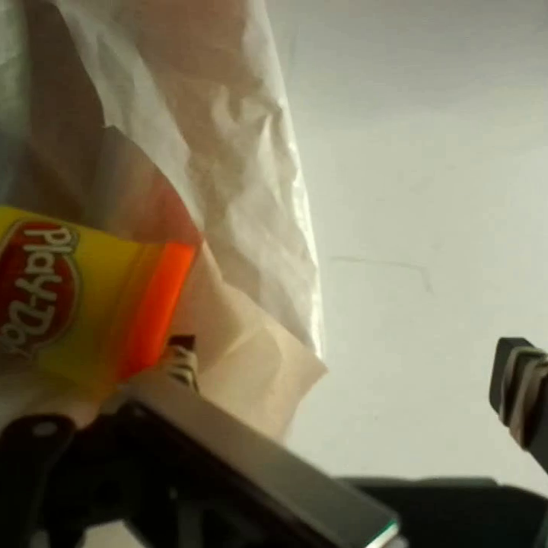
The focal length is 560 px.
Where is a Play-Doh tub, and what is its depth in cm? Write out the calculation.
Position in the image: (33, 293)
Edges: (36, 361), (84, 226)
Size in pixels = √((84 − 36)² + (361 − 226)²) = 143 px
True size ≈ 3.6 cm
Depth = focal length × true size / size in pixels = 560 × 3.6 / 143 = 14.1 cm
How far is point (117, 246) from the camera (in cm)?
14.1
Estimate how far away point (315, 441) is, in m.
0.20
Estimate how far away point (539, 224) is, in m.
0.21
